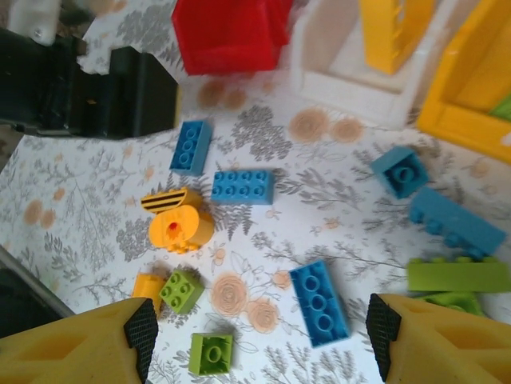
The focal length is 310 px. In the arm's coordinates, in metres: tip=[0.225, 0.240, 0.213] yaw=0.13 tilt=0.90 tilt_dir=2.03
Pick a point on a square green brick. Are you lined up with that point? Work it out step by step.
Square green brick: at (464, 302)
Going straight down, the gripper lands at: (350, 315)
Gap right in the picture ≈ 0.084 m
Gap up in the picture ≈ 0.006 m
Picture right, in the arm's axes = (cos(yaw), sin(yaw)) = (cos(0.13), sin(0.13)) = (0.992, 0.130)
Picture up, in the arm's axes = (-sin(yaw), cos(yaw)) = (-0.130, 0.992)
Move = gap right · picture right + gap up · picture up = 0.084 · (0.992, 0.130) + 0.006 · (-0.130, 0.992) = (0.083, 0.017) m
New position = tip + move = (0.225, 0.240) + (0.083, 0.017) = (0.308, 0.257) m
Distance to move = √(0.083² + 0.017²) = 0.085 m
Lined up (within 0.02 m)? 0.085 ≥ 0.02, so no
